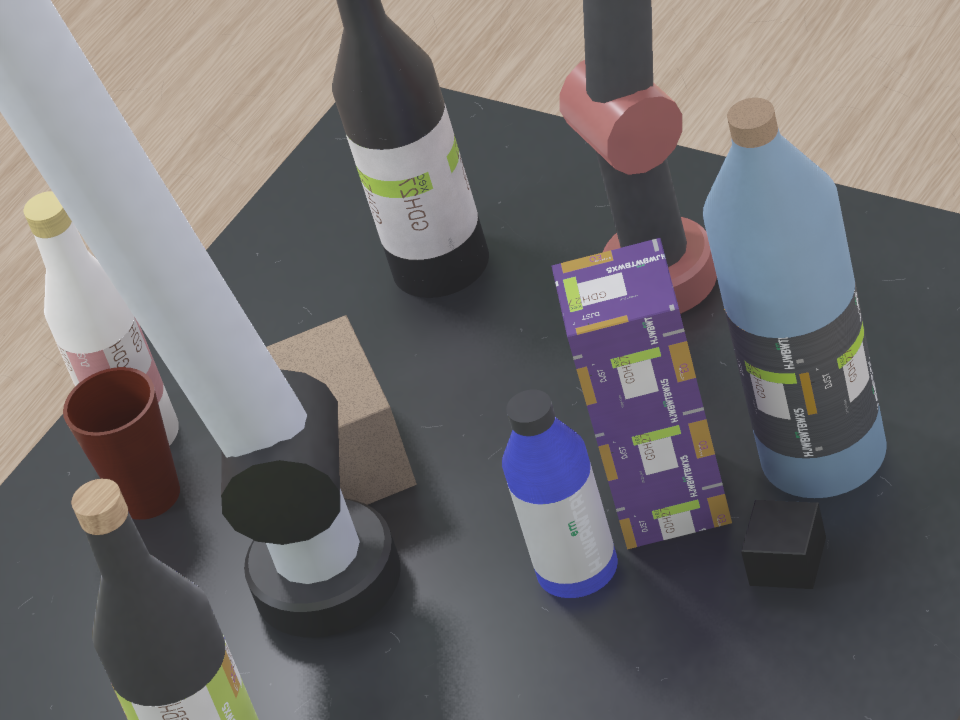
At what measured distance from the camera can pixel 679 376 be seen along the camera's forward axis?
213.6 cm

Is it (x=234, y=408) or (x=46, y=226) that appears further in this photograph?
(x=46, y=226)

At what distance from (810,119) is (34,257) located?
0.869 meters

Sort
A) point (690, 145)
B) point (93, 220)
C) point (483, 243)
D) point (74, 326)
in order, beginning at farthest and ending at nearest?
point (690, 145) → point (483, 243) → point (74, 326) → point (93, 220)

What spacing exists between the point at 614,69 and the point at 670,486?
0.293m

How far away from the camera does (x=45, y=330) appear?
139.09 inches

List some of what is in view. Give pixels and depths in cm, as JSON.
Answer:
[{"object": "bottle", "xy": [556, 499], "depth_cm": 215.3}]

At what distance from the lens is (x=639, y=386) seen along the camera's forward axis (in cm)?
213.8

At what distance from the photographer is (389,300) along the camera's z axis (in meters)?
2.477

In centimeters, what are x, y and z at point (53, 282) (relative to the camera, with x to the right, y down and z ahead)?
(-30.1, -5.5, 230.7)

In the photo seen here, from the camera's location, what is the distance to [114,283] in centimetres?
205.4

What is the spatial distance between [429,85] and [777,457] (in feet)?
1.244

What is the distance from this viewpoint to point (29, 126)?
195.1 cm

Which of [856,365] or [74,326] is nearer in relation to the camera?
[856,365]

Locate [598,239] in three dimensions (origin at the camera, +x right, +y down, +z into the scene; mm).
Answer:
(90, -91, 2474)

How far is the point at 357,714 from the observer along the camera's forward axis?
7.179 ft

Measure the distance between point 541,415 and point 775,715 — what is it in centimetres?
24.6

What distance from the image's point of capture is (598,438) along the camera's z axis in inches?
85.23
